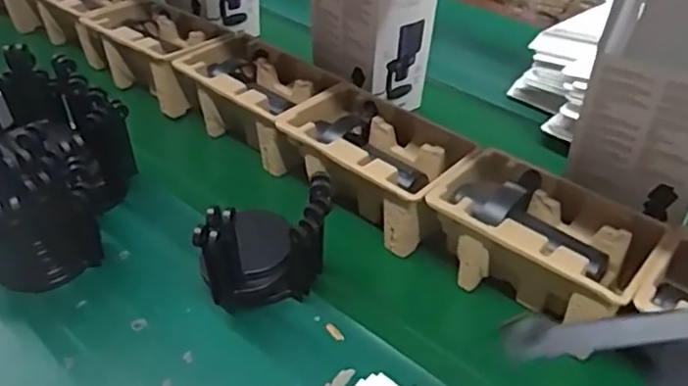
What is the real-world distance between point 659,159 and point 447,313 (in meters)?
0.302

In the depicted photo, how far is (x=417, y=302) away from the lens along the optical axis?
0.712 meters

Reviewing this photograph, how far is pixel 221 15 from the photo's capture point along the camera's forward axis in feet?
3.738

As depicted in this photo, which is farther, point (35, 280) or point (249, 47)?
point (249, 47)

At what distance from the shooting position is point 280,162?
33.39 inches

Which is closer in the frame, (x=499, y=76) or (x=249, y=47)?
(x=249, y=47)

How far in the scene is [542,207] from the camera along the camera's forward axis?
67.6 centimetres

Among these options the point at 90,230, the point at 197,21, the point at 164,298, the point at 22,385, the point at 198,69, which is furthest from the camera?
the point at 197,21

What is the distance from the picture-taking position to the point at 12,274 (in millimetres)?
676

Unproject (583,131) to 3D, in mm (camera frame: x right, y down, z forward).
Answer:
(293, -75, 748)

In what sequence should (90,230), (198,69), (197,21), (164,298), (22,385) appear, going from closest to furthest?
1. (22,385)
2. (164,298)
3. (90,230)
4. (198,69)
5. (197,21)

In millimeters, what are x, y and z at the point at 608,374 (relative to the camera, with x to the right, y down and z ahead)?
(267, 184, 619)

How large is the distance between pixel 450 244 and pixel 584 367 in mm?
197

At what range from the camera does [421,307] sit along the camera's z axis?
2.324 feet

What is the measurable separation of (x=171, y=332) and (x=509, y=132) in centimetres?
68.5

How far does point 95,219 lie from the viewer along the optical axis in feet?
2.525

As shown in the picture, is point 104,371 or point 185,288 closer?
point 104,371

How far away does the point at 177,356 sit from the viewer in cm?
62.3

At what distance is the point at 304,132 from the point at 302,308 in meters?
0.223

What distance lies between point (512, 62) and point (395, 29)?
1.141ft

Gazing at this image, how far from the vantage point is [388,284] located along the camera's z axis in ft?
2.407

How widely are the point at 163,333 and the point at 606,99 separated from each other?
564 millimetres

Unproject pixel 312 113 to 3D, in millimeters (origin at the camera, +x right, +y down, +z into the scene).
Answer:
(-42, -105, 808)
